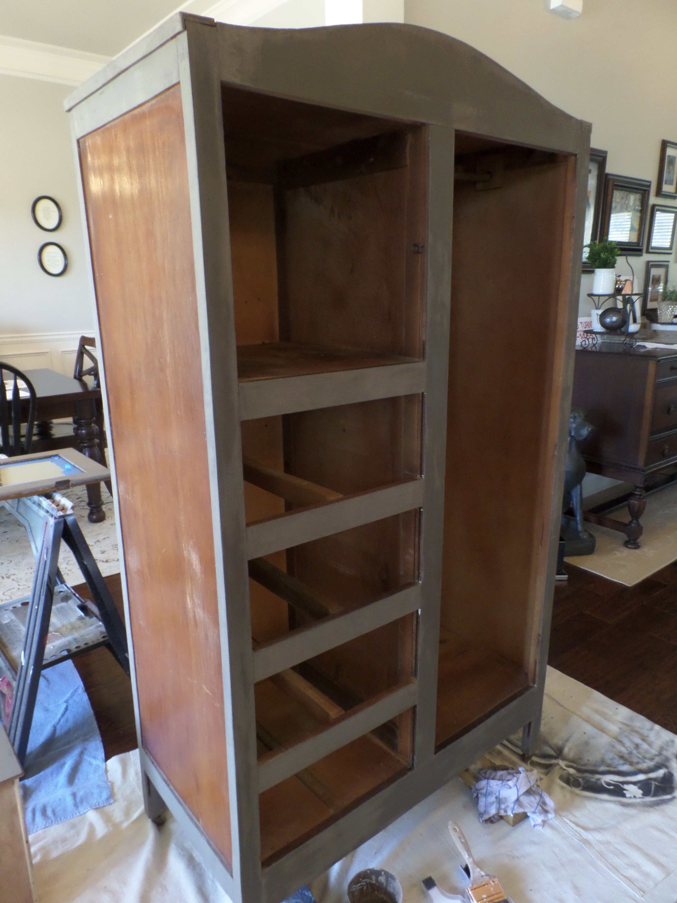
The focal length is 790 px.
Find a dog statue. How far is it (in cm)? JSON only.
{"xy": [574, 489], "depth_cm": 343.9}
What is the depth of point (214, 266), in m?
1.275
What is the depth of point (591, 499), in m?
4.063
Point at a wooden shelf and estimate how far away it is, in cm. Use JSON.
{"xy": [304, 359], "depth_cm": 168.5}
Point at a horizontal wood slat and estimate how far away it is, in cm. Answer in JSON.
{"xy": [329, 389], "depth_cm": 146.8}
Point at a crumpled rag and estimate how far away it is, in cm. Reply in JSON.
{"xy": [512, 795], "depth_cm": 193.6}
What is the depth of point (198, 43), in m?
1.212
